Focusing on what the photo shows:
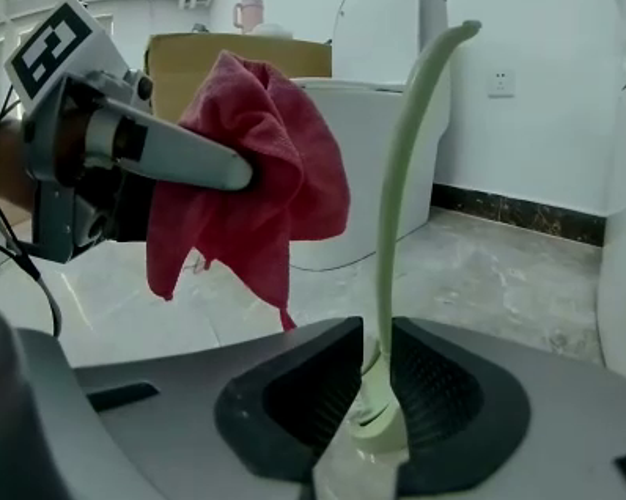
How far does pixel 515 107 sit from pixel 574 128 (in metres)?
0.18

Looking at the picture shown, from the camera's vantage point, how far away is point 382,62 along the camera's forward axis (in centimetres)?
50.2

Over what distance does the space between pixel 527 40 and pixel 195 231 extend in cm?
84.2

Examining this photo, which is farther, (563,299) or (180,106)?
(180,106)

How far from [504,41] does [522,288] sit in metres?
0.69

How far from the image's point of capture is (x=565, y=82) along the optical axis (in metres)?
0.28

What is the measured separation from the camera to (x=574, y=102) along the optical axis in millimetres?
287

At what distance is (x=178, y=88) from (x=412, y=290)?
820 mm

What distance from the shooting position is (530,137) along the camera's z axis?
43.2cm

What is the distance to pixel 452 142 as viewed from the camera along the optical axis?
0.66 metres

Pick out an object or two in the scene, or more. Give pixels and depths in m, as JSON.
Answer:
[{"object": "cloth", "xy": [254, 186], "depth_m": 0.148}]

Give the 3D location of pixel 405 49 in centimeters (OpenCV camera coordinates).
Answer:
(20.8, -50.3, 43.1)

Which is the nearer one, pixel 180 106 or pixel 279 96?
pixel 279 96

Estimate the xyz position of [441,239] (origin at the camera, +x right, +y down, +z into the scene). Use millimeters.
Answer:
(361, -19, 610)

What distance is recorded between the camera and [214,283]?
1.946 feet

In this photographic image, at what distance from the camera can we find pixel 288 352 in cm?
8.4

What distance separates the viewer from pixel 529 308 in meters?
0.33

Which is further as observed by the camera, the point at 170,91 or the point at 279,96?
the point at 170,91
